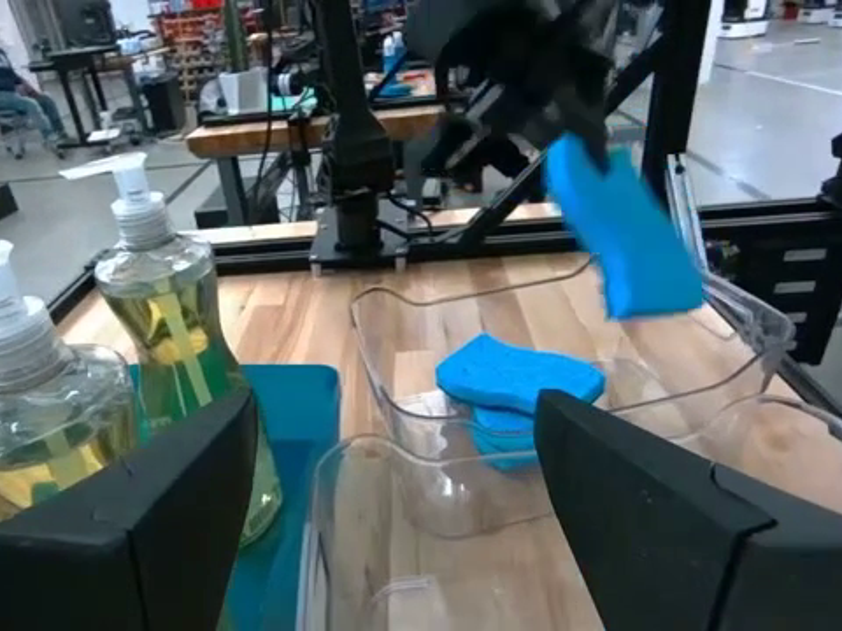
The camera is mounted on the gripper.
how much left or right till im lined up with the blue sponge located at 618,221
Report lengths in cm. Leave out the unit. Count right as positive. +13.7
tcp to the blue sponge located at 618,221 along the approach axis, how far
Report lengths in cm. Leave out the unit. 22.2
